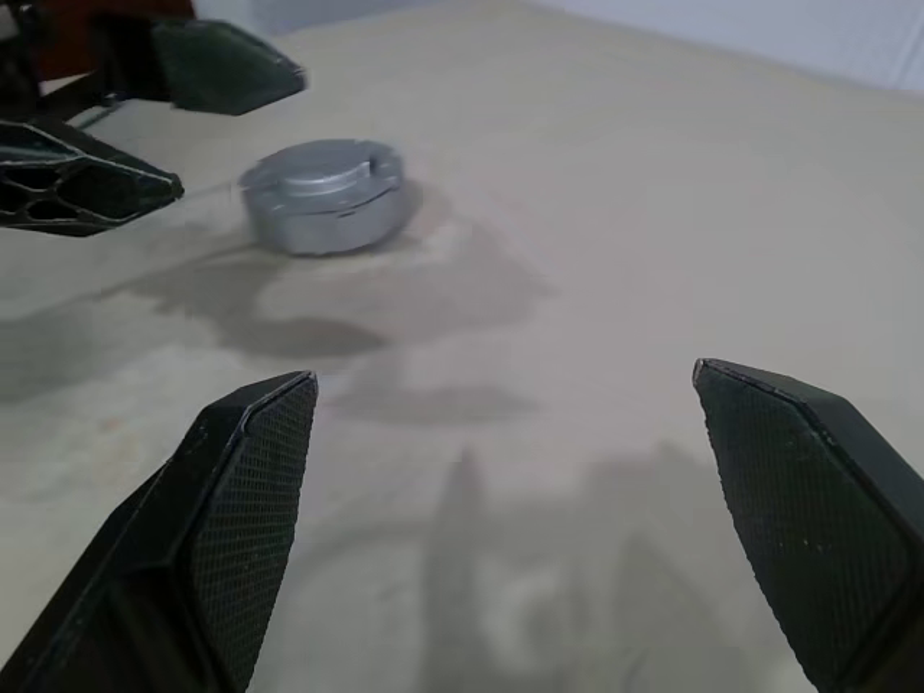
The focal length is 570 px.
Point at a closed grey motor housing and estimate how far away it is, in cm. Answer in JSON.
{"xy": [329, 195], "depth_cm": 28.4}
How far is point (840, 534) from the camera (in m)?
0.065
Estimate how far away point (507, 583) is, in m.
0.171
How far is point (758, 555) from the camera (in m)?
0.082
